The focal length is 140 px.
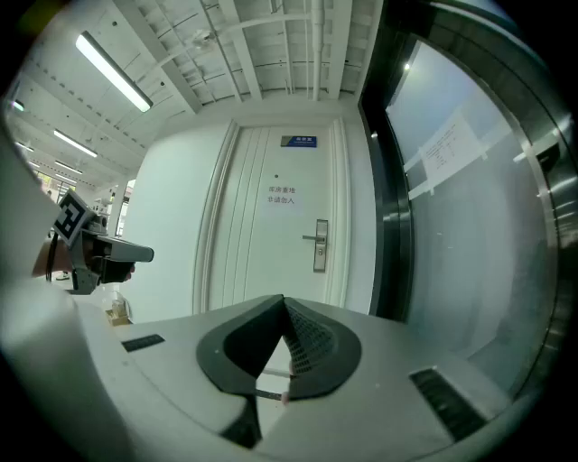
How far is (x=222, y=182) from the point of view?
0.966m

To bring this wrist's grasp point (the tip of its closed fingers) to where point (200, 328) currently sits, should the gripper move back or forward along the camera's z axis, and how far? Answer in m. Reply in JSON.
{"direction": "back", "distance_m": 0.052}

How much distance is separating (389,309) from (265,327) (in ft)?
3.123

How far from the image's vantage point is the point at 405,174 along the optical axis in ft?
2.212

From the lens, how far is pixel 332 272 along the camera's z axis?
0.783 metres

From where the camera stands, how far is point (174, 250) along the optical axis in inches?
35.01

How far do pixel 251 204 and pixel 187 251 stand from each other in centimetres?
60.5

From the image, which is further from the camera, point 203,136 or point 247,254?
point 203,136

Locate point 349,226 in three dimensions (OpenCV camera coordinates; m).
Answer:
(0.385, -0.009, 0.809)

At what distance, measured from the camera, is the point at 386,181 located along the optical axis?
79.3 cm

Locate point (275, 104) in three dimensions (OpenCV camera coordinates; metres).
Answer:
(-0.135, -1.256, 1.088)

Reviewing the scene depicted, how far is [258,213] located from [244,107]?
1205 millimetres

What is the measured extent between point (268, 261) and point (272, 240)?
13.8 centimetres

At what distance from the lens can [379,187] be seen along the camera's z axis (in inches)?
32.17

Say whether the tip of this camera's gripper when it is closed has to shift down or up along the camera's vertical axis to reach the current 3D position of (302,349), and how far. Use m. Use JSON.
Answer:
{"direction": "down", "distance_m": 0.030}

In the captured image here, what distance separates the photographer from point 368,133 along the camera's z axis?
0.898 m

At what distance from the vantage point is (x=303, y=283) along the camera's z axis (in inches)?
32.35

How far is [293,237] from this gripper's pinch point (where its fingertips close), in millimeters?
775

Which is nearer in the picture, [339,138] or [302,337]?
[302,337]

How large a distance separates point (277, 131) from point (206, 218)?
0.948 metres

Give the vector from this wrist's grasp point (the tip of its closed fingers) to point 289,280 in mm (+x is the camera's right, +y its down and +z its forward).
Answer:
(13, 277, 726)

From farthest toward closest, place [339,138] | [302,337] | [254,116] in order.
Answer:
1. [254,116]
2. [339,138]
3. [302,337]

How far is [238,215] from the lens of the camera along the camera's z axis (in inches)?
36.90

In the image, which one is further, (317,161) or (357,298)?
(317,161)

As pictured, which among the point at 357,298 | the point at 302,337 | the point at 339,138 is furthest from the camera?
the point at 339,138

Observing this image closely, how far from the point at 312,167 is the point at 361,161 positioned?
1.291 ft

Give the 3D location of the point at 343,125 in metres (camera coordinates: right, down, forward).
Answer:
(0.479, -0.891, 0.969)
